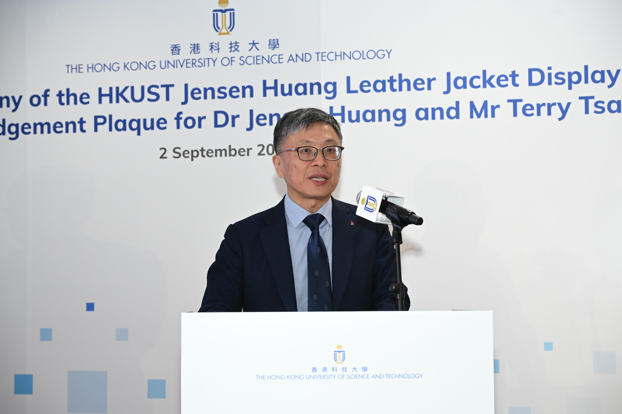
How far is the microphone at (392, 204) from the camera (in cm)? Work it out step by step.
Edge pixels: (358, 204), (422, 218)
Real size across the view ≈ 16.4 cm
Size in the image = √((422 − 358)² + (218 − 204)²) = 66 px
Focal length ≈ 1280 px
Distance = focal length × real size / size in the image = 1280 × 16.4 / 66 = 318.1 cm
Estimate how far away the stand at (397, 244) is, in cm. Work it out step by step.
Edge pixels: (394, 207), (402, 310)
Real size across the view ≈ 25.4 cm
Size in the image = √((402 − 394)² + (310 − 207)²) = 103 px
Distance = focal length × real size / size in the image = 1280 × 25.4 / 103 = 315.7 cm
